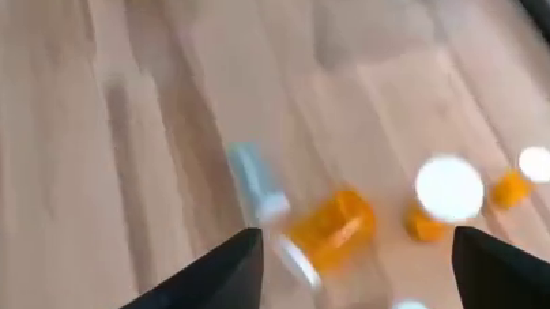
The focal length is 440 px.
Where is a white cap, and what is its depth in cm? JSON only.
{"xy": [451, 189], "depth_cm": 28.4}
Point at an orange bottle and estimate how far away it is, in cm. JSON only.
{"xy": [327, 236], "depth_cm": 31.0}
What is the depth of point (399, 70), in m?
0.404
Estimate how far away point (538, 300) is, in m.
0.071
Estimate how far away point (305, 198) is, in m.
0.349
